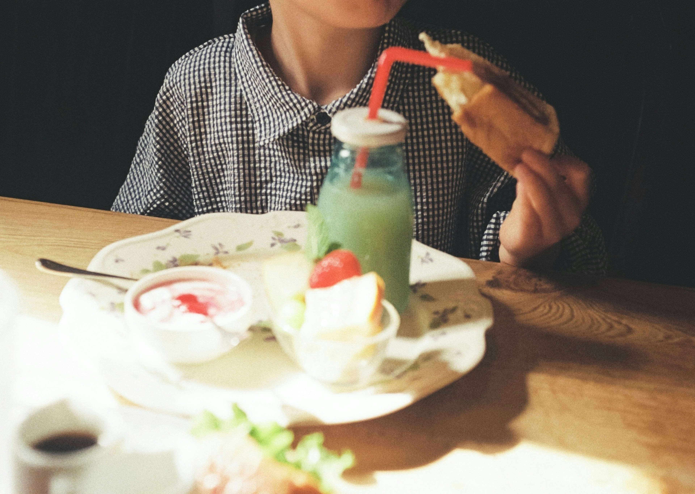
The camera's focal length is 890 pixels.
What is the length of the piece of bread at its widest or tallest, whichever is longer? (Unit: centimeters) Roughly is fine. It measures roughly 12 cm.
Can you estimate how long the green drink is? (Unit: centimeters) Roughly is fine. It's about 13 cm long.
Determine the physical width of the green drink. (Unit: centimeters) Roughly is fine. Best guess: 6 cm.
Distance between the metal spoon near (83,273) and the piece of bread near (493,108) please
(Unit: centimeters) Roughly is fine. Close to 30 cm.
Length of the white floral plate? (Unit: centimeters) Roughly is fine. Roughly 26 cm at its longest.
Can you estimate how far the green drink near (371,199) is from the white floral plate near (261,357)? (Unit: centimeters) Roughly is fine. My estimate is 12 cm.
